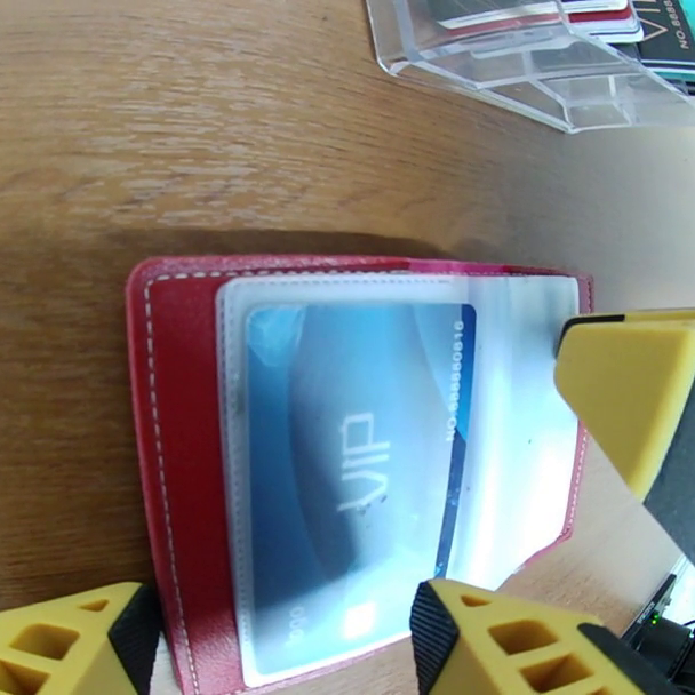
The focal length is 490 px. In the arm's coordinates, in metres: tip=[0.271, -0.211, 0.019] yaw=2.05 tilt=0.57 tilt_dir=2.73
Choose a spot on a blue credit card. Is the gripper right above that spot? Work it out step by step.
Blue credit card: at (360, 389)
Spot straight below the gripper: (301, 594)
Error right in the picture ≈ 0.012 m
Error up in the picture ≈ 0.042 m
Picture right, in the arm's axes = (cos(yaw), sin(yaw)) = (cos(2.05), sin(2.05)) = (-0.461, 0.887)
Picture up, in the arm's axes = (-sin(yaw), cos(yaw)) = (-0.887, -0.461)
Move = error right · picture right + error up · picture up = 0.012 · (-0.461, 0.887) + 0.042 · (-0.887, -0.461) = (-0.043, -0.009) m
New position = tip + move = (0.271, -0.211) + (-0.043, -0.009) = (0.228, -0.220) m
Distance to move = √((-0.043)² + (-0.009)²) = 0.044 m
Lined up (within 0.02 m)? 0.044 ≥ 0.02, so no
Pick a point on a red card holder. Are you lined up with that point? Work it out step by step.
Red card holder: at (169, 290)
Spot straight below the gripper: (301, 594)
Error right in the picture ≈ -0.023 m
Error up in the picture ≈ 0.060 m
Picture right, in the arm's axes = (cos(yaw), sin(yaw)) = (cos(2.05), sin(2.05)) = (-0.461, 0.887)
Picture up, in the arm's axes = (-sin(yaw), cos(yaw)) = (-0.887, -0.461)
Move = error right · picture right + error up · picture up = -0.023 · (-0.461, 0.887) + 0.060 · (-0.887, -0.461) = (-0.043, -0.048) m
New position = tip + move = (0.271, -0.211) + (-0.043, -0.048) = (0.228, -0.259) m
Distance to move = √((-0.043)² + (-0.048)²) = 0.064 m
Lined up (within 0.02 m)? 0.064 ≥ 0.02, so no
